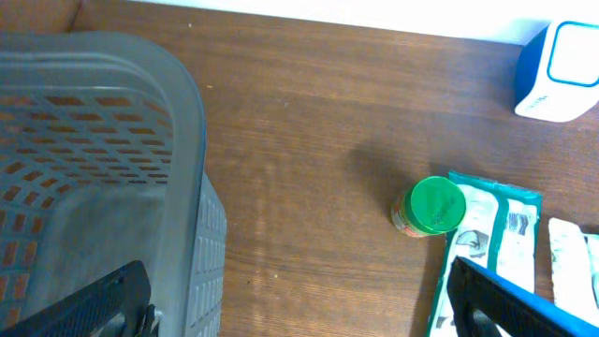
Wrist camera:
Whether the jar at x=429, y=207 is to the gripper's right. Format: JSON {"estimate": true}
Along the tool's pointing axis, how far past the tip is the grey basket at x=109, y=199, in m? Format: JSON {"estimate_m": 0.283}
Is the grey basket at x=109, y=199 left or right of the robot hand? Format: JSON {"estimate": "left"}
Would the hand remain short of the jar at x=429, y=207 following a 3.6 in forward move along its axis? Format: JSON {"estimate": true}
